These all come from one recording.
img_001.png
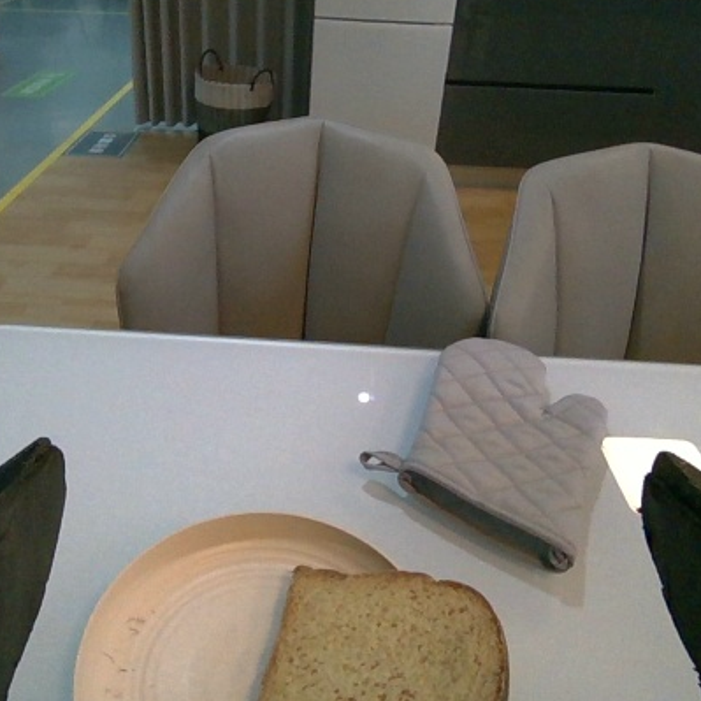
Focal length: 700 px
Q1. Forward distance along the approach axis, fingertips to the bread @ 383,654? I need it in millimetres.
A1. 181

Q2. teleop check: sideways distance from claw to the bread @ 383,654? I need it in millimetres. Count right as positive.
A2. 49

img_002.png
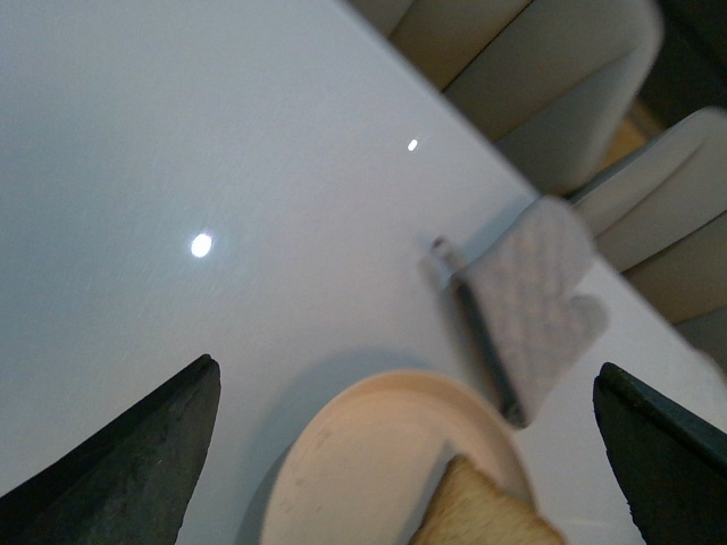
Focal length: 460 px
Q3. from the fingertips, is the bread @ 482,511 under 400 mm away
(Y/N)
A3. Y

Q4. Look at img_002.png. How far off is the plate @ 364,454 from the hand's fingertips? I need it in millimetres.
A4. 231

